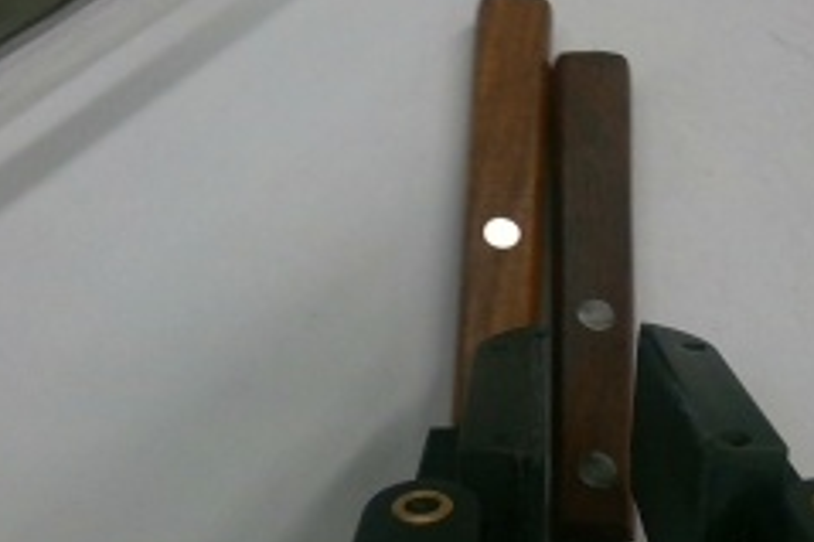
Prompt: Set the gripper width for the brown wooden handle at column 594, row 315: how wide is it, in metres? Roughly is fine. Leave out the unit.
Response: 0.01

